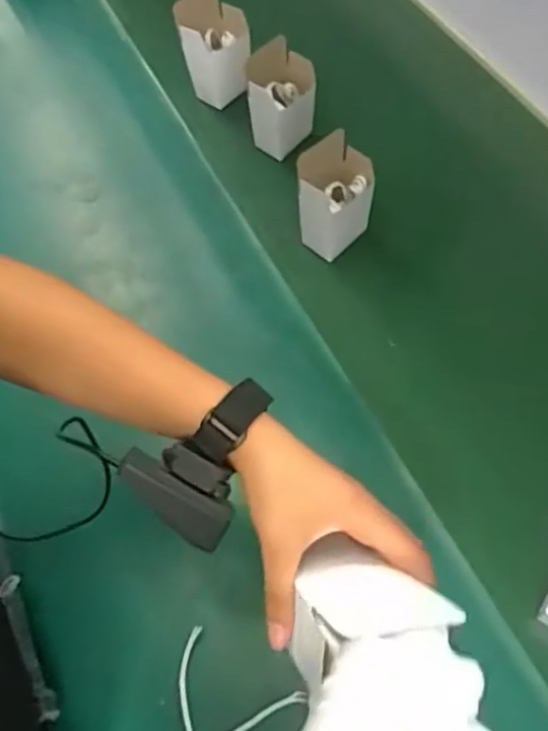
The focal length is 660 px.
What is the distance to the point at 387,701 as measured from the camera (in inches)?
11.51

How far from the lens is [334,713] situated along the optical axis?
0.286 metres

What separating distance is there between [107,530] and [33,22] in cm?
86.4

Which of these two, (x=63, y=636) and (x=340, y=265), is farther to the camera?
(x=340, y=265)

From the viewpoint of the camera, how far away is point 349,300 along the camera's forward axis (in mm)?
742

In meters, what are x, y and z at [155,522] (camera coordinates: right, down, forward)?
(-0.097, 0.126, 0.597)

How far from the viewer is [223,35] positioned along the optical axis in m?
0.785

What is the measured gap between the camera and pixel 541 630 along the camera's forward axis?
0.566m

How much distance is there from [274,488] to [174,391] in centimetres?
8.3

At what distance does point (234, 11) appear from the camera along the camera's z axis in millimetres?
778

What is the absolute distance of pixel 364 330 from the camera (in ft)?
2.461

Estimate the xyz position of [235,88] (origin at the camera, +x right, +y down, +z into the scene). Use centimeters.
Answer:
(-4.9, -36.3, 81.3)

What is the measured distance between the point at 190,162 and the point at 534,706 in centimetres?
65.2

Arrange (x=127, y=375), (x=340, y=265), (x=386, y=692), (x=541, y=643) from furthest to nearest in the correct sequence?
(x=340, y=265)
(x=541, y=643)
(x=127, y=375)
(x=386, y=692)

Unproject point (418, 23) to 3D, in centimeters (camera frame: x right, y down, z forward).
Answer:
(21.8, -51.7, 90.7)

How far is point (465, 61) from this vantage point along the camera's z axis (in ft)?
2.798

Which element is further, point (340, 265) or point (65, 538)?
point (340, 265)

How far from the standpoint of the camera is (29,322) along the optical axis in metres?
0.400

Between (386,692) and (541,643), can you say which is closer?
(386,692)

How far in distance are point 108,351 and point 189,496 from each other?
9.8 cm

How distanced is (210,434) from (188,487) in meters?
0.031

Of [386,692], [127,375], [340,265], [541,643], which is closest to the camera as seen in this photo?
[386,692]

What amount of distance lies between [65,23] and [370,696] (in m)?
1.039
